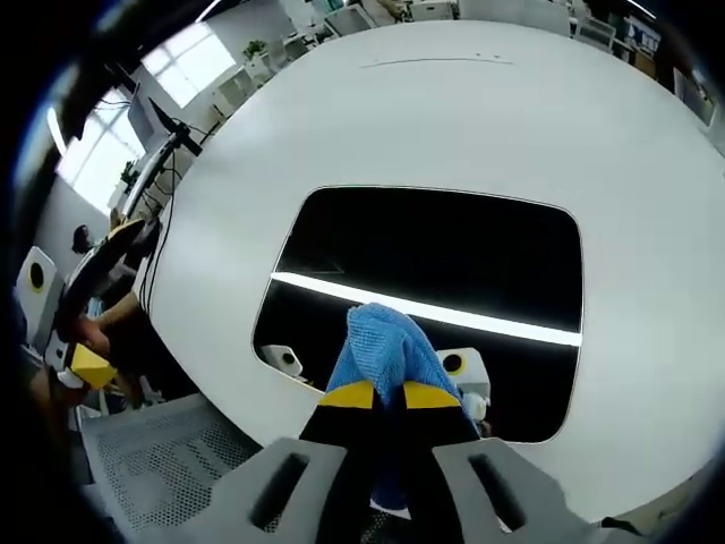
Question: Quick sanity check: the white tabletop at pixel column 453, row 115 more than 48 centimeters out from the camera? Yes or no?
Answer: No

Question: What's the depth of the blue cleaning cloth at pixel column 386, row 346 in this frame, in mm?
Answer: 94 millimeters

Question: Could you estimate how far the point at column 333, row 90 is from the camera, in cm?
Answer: 30.4 centimeters

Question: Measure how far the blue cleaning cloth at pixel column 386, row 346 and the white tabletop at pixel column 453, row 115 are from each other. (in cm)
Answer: 24.1 centimeters

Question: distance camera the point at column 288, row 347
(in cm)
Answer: 15.7 centimeters

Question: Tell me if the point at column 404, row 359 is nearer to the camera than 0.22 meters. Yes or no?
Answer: Yes

